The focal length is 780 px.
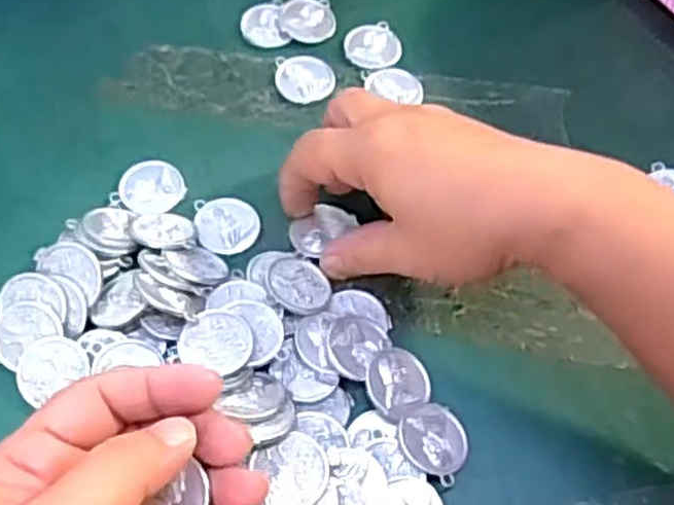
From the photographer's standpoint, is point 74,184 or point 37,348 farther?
point 74,184

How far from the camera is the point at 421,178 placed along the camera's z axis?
28.8cm

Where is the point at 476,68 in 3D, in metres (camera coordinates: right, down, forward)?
(0.072, -0.095, 0.414)

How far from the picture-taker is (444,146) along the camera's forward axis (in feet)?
0.948

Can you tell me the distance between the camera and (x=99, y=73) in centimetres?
39.7

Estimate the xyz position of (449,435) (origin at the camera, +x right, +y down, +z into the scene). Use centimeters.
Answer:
(4.5, 7.4, 31.2)

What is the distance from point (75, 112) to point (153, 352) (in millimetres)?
140

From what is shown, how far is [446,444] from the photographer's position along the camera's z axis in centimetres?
30.9

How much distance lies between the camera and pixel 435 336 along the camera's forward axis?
0.336m

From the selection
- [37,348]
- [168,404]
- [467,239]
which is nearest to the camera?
[168,404]

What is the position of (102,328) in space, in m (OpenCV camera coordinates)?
(-0.096, 0.032, 0.318)

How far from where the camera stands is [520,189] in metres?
0.273

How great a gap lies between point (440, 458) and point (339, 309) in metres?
0.076

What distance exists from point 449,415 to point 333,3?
0.235 metres

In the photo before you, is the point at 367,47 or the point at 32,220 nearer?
the point at 32,220

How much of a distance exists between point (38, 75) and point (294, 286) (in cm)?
17.7

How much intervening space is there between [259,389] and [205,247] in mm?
76

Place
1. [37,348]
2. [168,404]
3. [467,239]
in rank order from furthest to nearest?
[37,348], [467,239], [168,404]

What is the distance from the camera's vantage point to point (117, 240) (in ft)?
1.100

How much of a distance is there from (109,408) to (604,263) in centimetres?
16.9

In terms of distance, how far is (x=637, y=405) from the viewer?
13.00 inches

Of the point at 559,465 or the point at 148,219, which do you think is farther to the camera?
the point at 148,219

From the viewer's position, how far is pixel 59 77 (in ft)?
1.294
